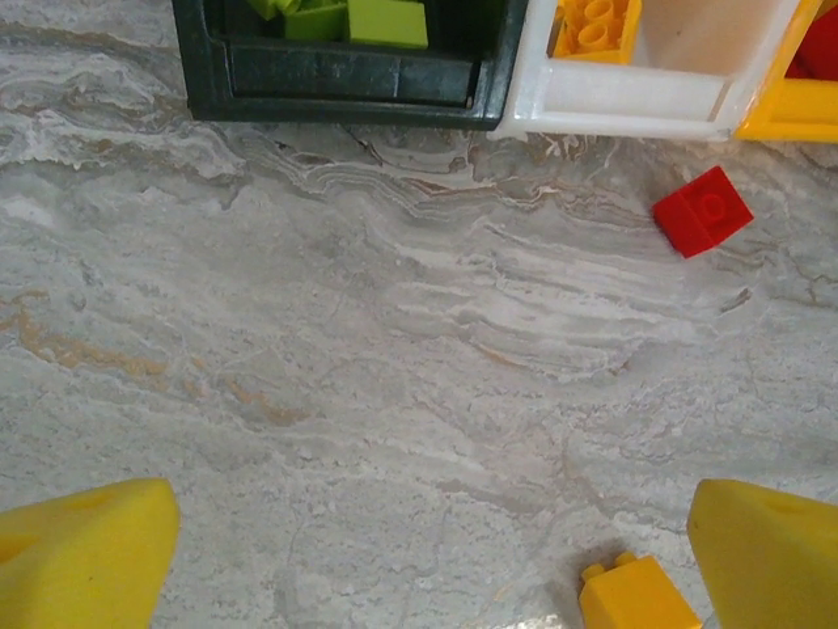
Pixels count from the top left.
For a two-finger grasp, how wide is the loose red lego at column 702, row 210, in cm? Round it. 4 centimetres
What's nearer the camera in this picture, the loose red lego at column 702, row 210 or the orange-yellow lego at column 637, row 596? the orange-yellow lego
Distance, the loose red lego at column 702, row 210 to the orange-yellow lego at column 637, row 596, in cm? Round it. 17 centimetres
